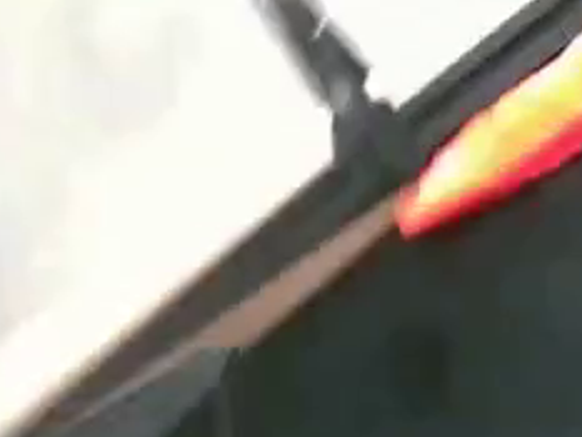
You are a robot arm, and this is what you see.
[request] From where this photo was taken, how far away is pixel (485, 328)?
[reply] 27.6 centimetres
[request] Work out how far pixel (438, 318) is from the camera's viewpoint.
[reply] 28.3 centimetres
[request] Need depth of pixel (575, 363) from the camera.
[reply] 26.2 centimetres
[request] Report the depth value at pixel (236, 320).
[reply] 30.9 centimetres
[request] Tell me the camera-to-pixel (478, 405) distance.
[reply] 27.2 centimetres
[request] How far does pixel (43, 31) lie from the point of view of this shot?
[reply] 148.2 centimetres
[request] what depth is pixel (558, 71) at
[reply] 26.4 centimetres
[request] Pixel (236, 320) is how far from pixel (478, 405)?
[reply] 9.6 centimetres
